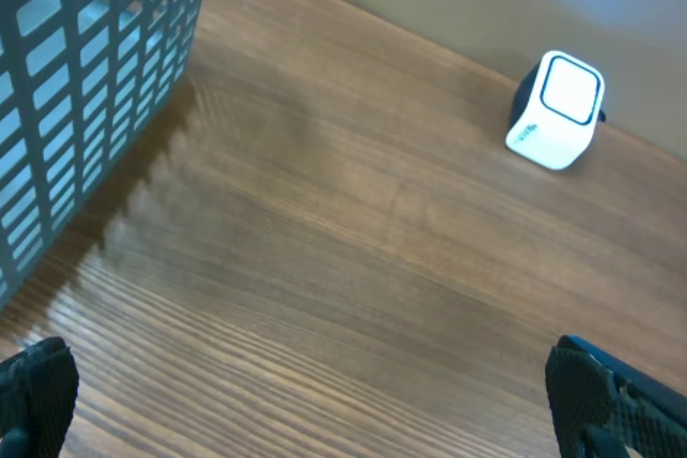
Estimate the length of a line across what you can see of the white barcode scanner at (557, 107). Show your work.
Actual size ≈ 14.2 cm
Opposite edges: (533, 161), (579, 60)
Size in pixels = √((579 − 533)² + (161 − 60)²) = 111 px
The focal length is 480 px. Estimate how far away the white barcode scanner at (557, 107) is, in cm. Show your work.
Depth = focal length × actual size ÷ size in pixels = 480 × 14.2 ÷ 111 = 61.4 cm
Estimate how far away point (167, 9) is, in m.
0.330
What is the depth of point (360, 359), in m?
0.400
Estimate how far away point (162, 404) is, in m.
0.341
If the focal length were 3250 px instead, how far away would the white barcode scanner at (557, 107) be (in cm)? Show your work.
Depth = focal length × actual size ÷ size in pixels = 3250 × 14.2 ÷ 111 = 415.8 cm
